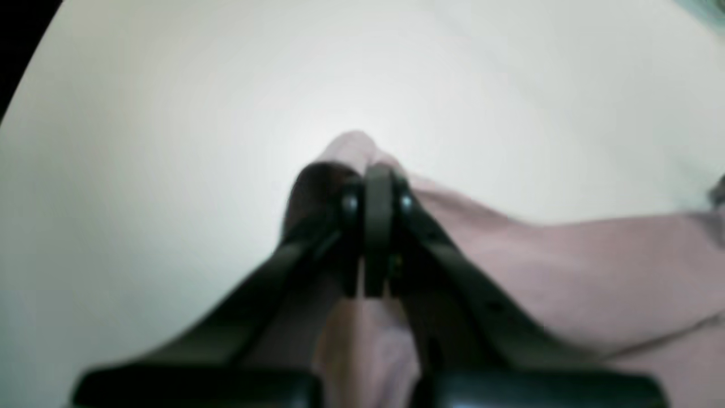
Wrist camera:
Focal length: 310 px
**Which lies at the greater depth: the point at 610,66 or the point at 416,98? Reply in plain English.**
My answer is the point at 610,66.

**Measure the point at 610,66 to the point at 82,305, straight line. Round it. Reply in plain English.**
About 44 cm.

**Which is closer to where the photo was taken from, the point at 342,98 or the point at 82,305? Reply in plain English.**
The point at 82,305 is in front.

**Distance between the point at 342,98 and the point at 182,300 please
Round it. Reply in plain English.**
Somewhere around 16 cm.

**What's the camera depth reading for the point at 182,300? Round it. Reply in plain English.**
It's 16 cm away.

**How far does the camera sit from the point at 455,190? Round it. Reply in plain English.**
It's roughly 22 cm from the lens.

